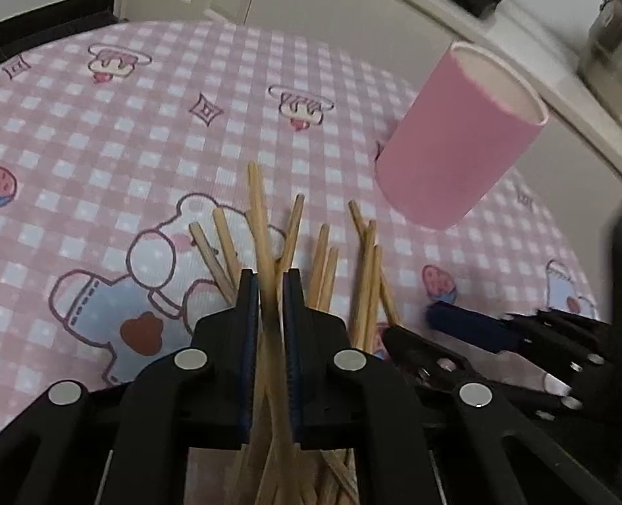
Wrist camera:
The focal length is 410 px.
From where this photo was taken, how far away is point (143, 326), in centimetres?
17.6 centimetres
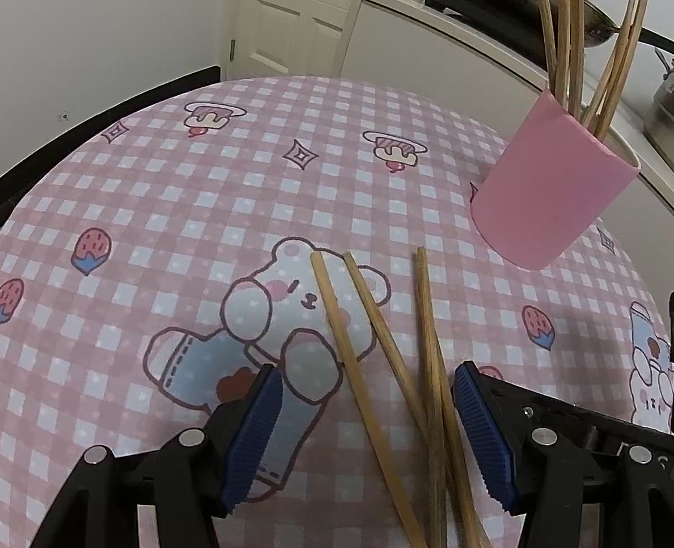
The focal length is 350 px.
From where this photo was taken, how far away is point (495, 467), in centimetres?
6.9 centimetres
